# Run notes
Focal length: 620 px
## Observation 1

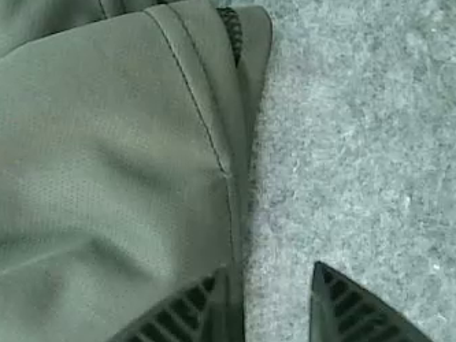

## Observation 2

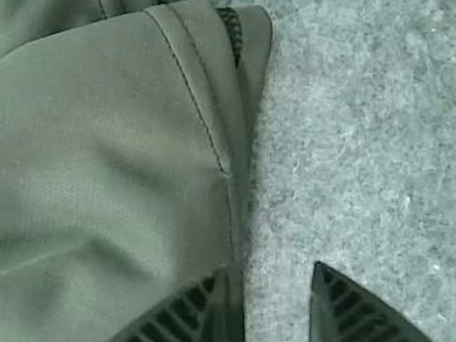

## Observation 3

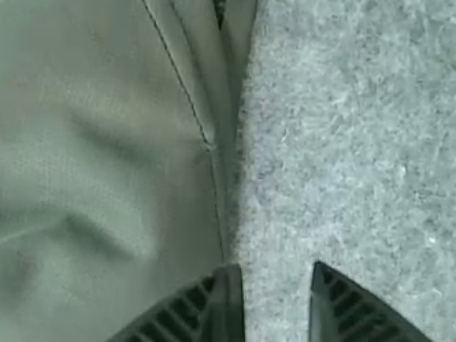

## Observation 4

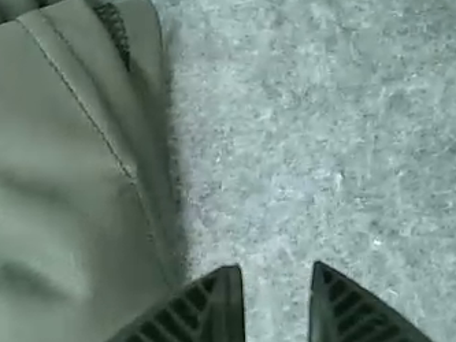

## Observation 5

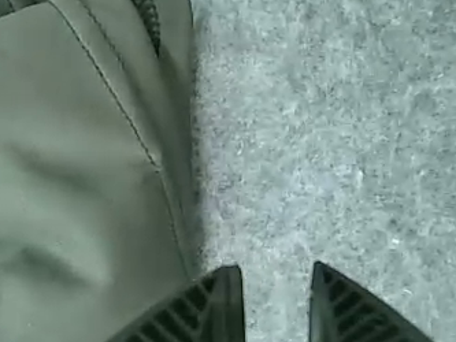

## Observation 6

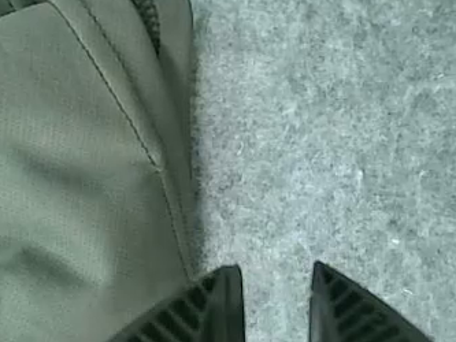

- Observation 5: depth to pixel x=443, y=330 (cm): 23.4
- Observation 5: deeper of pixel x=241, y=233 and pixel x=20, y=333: pixel x=241, y=233
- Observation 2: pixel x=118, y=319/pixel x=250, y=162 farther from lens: pixel x=250, y=162
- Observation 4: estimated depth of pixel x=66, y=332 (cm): 19.4
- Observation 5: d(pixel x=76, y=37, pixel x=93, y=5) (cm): 1.0
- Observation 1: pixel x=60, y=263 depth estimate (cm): 19.5
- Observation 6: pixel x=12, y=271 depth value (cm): 18.9
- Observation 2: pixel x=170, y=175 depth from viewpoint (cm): 19.6
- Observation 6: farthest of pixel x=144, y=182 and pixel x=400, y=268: pixel x=400, y=268
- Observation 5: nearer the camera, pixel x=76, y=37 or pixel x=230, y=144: pixel x=76, y=37
